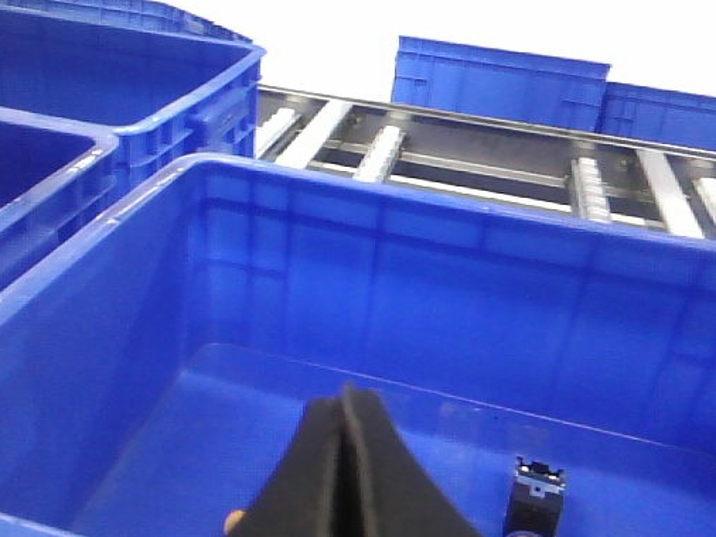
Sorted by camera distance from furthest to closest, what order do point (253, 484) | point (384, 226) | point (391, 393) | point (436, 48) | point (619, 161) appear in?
point (436, 48), point (619, 161), point (391, 393), point (384, 226), point (253, 484)

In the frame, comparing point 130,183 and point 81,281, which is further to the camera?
point 130,183

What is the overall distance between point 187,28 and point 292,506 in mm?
918

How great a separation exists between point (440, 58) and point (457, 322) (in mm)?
734

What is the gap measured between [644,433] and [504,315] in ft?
0.41

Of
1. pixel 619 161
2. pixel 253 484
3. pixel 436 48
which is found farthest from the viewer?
pixel 436 48

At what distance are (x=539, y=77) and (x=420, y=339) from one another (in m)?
0.73

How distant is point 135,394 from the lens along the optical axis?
42.8cm

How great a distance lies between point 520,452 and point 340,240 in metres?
0.18

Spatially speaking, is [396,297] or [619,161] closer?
[396,297]

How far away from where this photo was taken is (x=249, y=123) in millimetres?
704

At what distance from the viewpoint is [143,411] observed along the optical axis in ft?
1.46

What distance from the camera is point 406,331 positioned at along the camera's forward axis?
0.48 meters

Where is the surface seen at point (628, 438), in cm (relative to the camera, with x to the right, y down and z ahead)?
(18.3, 11.5, 47.9)

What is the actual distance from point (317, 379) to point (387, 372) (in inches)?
1.98

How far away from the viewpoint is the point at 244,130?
2.280ft

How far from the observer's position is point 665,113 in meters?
1.18

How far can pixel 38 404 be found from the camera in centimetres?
32.5

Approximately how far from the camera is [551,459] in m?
0.46

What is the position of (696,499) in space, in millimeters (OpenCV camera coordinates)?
(209, 143, 440)

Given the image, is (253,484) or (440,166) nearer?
(253,484)

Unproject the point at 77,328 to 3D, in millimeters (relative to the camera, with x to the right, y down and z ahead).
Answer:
(-141, 30, 347)

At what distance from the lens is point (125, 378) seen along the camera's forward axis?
0.41 metres
